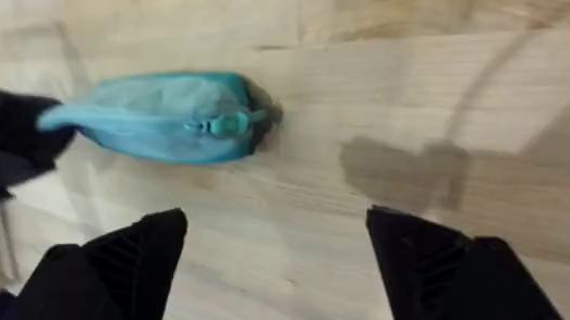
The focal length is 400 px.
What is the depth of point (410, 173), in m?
0.286
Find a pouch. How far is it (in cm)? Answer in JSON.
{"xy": [166, 118], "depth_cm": 31.1}
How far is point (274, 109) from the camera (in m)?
0.340
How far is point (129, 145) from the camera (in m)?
0.381
